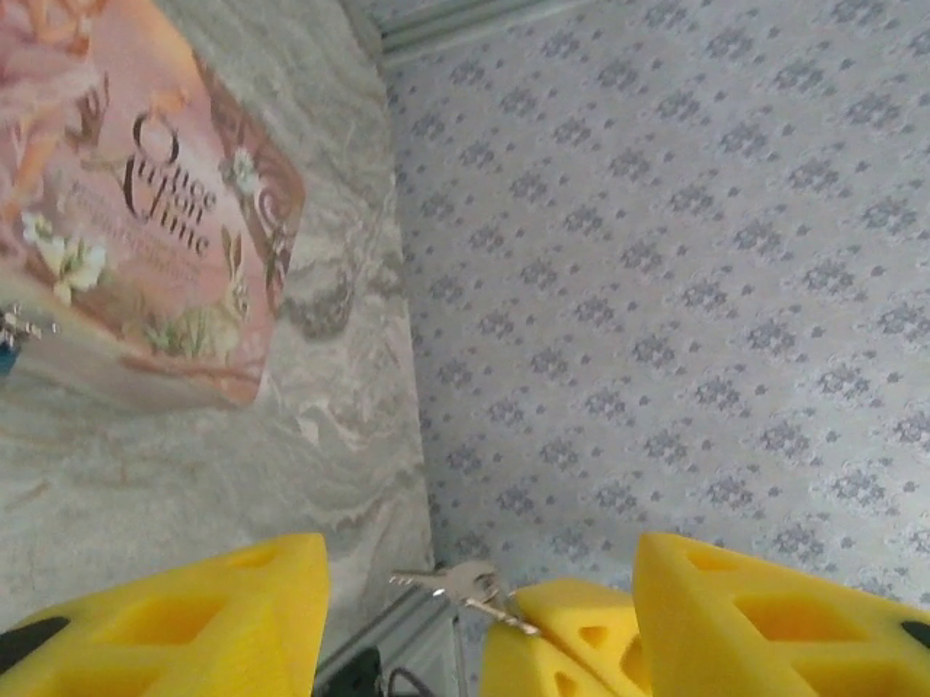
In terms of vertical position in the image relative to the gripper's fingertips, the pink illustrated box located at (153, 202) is further up.
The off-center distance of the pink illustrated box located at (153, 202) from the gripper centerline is 16.3 cm left.
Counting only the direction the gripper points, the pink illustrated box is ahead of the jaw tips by 21.5 cm.
